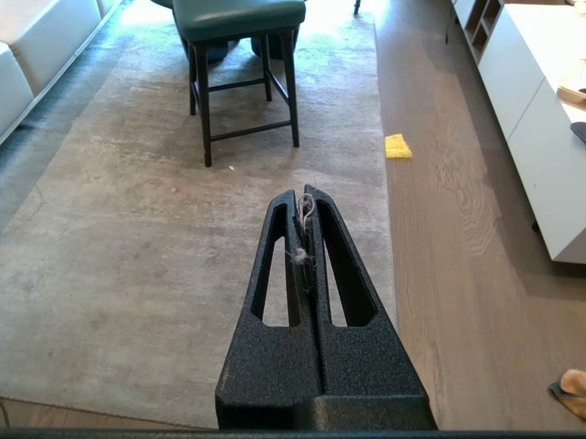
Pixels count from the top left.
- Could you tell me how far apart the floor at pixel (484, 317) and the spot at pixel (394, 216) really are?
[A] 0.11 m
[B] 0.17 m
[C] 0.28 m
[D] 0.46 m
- D
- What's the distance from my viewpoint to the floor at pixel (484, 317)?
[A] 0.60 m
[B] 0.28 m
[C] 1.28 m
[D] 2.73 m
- C
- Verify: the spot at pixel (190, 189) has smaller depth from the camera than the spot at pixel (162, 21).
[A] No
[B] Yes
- B
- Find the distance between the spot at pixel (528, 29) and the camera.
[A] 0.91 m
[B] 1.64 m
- B
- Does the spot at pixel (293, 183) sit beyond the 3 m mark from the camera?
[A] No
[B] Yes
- A
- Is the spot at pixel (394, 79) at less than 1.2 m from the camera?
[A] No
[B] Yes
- A
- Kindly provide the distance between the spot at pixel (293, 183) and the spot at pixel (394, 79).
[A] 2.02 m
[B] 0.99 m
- B
